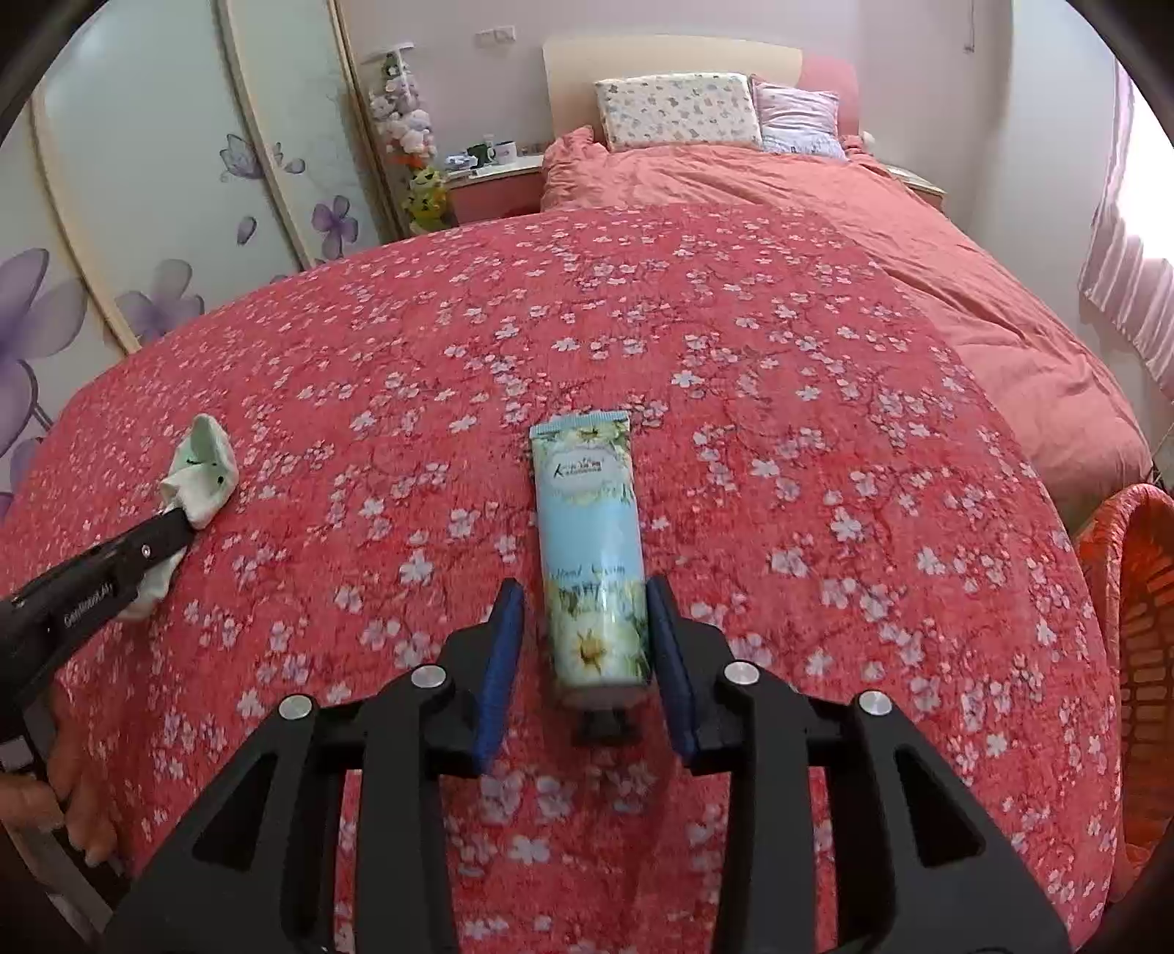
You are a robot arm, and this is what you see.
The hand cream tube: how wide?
Around 0.026 metres, I'd say.
